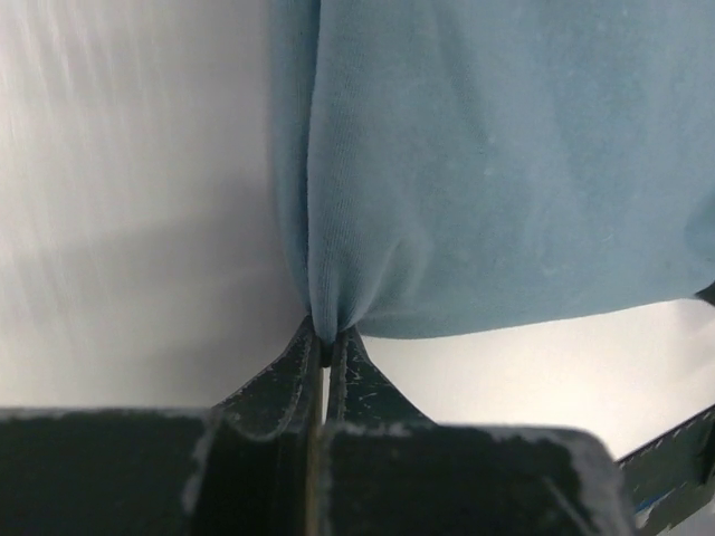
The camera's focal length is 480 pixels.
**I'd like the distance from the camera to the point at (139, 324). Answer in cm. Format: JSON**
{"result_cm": 12.1}

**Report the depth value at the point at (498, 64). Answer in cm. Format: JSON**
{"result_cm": 14.1}

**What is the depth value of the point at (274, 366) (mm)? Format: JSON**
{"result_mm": 102}

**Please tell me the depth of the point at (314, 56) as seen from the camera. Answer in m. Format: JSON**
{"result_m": 0.122}

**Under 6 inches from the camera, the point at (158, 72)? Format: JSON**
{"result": true}

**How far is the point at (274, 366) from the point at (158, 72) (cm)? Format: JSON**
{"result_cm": 6.9}

